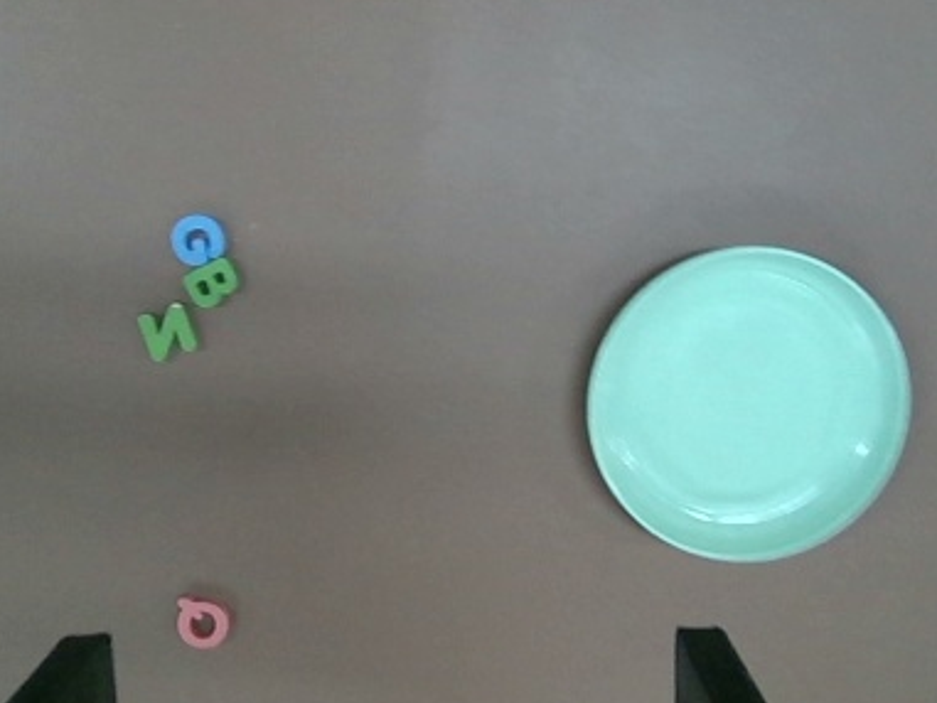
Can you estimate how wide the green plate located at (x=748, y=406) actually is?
19.8 cm
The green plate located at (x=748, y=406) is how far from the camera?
60.6 cm
